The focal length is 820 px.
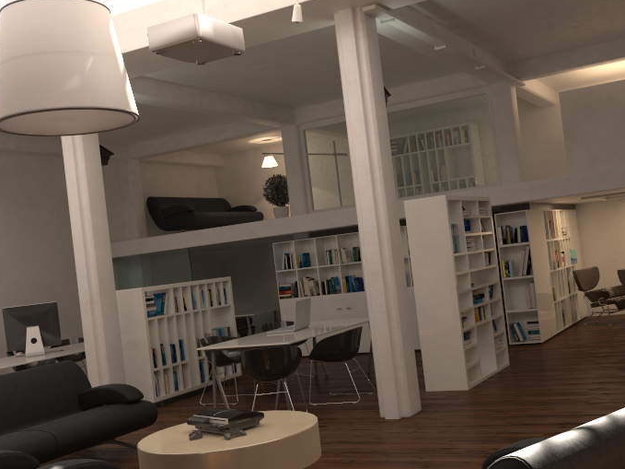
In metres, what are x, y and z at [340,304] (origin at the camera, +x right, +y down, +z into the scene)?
(0.57, 1.45, 16.83)

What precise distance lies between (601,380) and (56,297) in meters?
12.1

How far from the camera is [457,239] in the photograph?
11.7 metres

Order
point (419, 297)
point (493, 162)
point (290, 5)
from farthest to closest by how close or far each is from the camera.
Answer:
1. point (493, 162)
2. point (419, 297)
3. point (290, 5)

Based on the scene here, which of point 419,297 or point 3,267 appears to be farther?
point 3,267

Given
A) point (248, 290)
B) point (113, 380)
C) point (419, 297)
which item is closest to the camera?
point (419, 297)

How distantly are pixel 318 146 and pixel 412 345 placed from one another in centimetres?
841

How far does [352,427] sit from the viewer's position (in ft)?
31.4

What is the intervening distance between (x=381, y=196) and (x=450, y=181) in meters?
6.71

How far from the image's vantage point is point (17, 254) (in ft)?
57.1

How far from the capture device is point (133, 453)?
31.8 ft

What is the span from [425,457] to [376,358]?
7.46 feet

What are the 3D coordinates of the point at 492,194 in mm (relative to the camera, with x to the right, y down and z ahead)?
(3289, -722, 14737)

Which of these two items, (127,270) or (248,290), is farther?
(248,290)

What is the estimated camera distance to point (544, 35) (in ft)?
44.6

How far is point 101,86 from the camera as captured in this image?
7.82m

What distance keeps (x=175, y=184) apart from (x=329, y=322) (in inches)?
383

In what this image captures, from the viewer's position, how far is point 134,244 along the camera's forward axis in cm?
1896

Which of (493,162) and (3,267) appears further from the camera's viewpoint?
(3,267)

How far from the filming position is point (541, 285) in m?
15.2

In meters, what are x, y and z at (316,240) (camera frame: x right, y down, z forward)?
(0.08, 0.12, 17.12)

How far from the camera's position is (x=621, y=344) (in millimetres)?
13610

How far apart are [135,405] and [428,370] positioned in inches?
161
